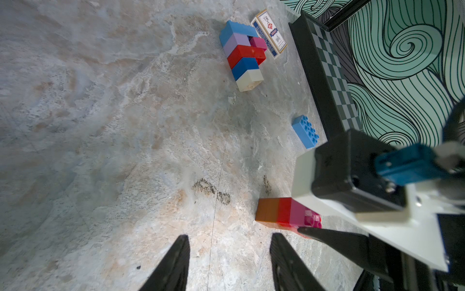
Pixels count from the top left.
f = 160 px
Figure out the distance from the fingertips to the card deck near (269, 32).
About 40.0 centimeters.
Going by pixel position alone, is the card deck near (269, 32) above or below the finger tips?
Above.
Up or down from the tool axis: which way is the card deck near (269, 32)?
Up.
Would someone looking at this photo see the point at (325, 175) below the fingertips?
No.
